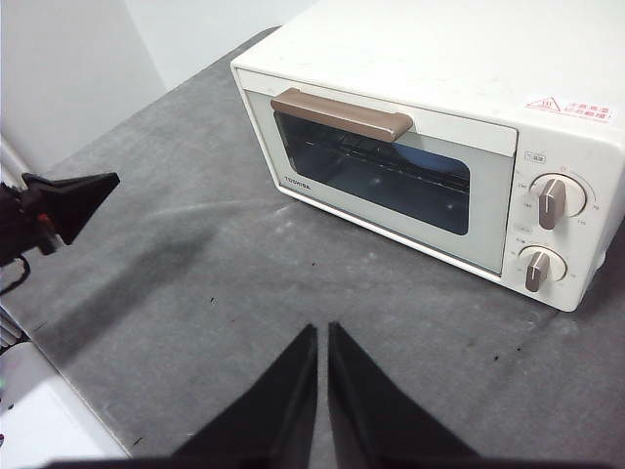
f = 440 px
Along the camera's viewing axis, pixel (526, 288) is 0.362 meters out.
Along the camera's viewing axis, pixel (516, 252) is 0.364 meters out.
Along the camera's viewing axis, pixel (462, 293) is 0.441 meters out.
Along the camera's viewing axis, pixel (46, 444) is 0.418 meters out.
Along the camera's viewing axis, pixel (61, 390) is 0.456 meters out.
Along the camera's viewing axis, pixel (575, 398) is 0.356 meters out.
